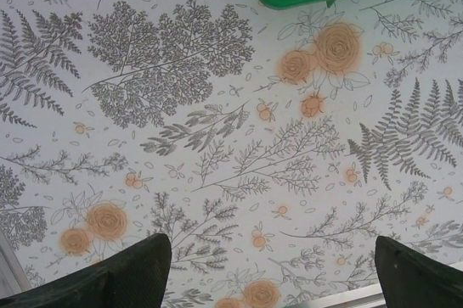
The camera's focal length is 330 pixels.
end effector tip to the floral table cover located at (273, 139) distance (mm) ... 194
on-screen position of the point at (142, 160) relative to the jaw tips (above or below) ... above
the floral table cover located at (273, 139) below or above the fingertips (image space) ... above
